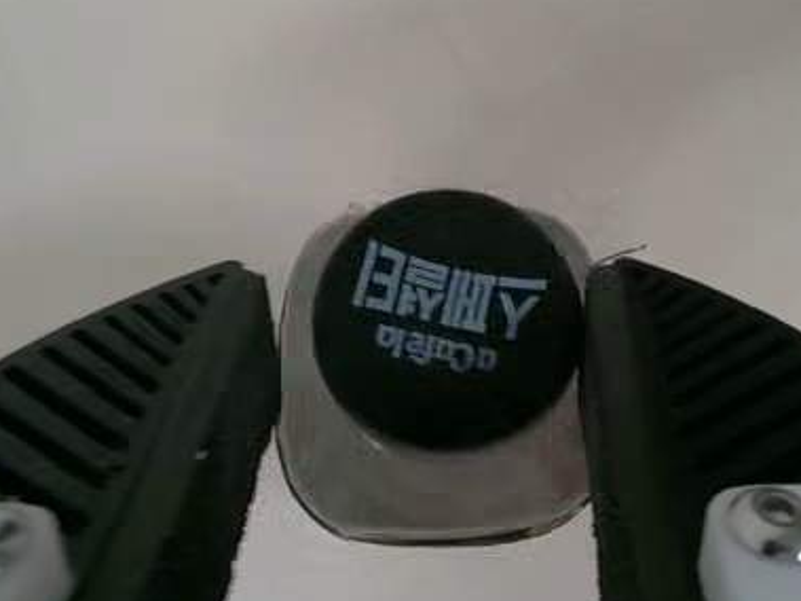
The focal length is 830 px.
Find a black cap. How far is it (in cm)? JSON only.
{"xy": [449, 305], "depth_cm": 11.4}
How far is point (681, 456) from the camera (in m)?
0.084
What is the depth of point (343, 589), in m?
0.256
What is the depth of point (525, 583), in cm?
26.0
